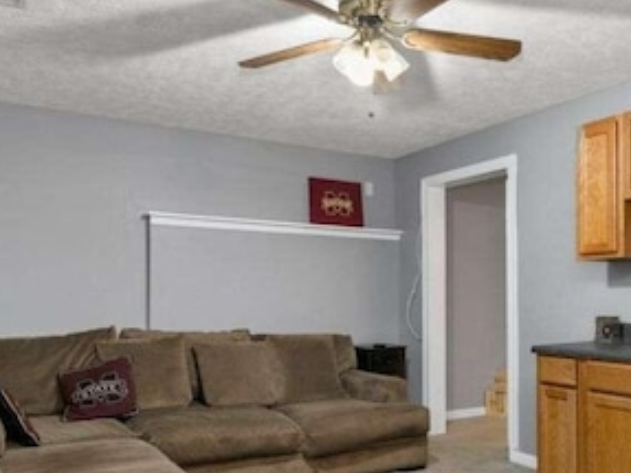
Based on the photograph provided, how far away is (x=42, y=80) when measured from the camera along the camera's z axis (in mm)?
4069

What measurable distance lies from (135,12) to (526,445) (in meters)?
3.61

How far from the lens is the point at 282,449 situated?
3.71 m

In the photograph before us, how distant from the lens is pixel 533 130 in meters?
4.48

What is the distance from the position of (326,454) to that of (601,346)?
177 centimetres

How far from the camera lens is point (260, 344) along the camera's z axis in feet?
14.7

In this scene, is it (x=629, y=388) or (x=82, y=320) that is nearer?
(x=629, y=388)

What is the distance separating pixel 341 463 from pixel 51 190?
2746 mm

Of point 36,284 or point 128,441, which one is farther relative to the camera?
point 36,284

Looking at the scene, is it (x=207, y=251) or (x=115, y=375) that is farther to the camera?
(x=207, y=251)

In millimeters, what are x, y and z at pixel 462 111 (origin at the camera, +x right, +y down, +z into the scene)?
(1033, -848, 4464)

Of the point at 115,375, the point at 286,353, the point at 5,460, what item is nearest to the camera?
the point at 5,460

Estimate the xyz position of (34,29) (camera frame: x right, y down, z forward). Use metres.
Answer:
(-1.37, -0.99, 3.34)

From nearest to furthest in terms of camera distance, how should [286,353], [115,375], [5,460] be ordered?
[5,460], [115,375], [286,353]

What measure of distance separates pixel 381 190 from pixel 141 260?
2287mm

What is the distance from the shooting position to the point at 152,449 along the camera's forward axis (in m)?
2.96

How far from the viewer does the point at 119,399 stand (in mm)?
3784

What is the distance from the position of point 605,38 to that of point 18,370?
12.3 ft

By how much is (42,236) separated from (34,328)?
2.11 feet

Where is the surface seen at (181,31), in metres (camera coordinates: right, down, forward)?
(-0.64, -0.98, 3.28)

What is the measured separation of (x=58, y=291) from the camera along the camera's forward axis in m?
4.55

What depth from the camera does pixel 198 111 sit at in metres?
4.61

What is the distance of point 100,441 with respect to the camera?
124 inches
